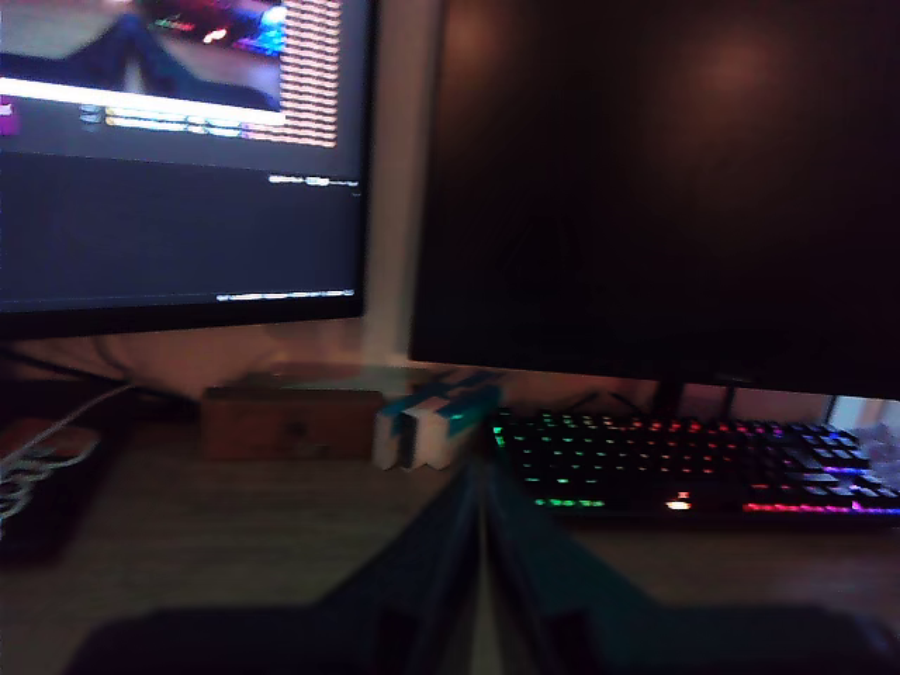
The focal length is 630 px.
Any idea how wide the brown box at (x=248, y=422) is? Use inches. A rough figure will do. Something like 2 in.
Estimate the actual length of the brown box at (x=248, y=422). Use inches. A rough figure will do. Probably 5 in.
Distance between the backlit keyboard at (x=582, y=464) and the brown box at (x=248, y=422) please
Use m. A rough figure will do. I get 0.27 m.
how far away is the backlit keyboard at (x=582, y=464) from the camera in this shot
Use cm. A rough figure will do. Around 51 cm.
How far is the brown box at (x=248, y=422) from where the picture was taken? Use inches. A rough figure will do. Maybe 20 in.
